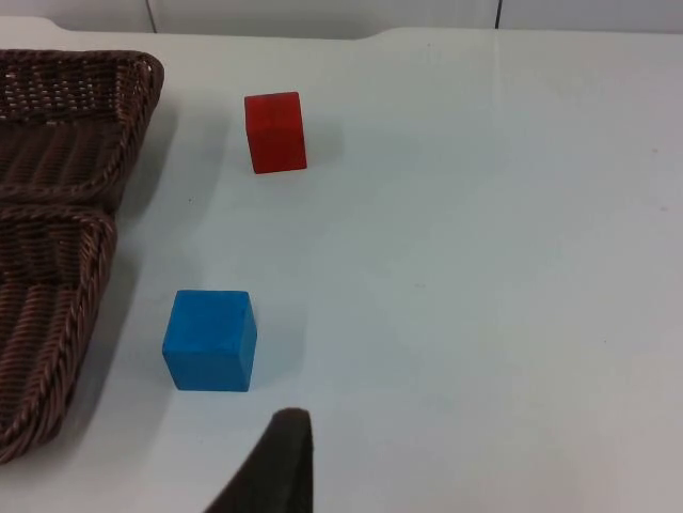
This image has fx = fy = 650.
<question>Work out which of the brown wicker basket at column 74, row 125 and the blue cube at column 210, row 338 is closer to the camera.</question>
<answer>the blue cube</answer>
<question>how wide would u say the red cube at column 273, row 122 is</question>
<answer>1.8 inches</answer>
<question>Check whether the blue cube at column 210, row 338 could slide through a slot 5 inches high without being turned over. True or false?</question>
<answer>true</answer>
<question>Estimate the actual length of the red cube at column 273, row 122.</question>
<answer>2.6 inches</answer>
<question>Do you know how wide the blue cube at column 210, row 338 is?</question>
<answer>2.4 inches</answer>
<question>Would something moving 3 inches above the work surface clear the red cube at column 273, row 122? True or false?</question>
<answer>true</answer>
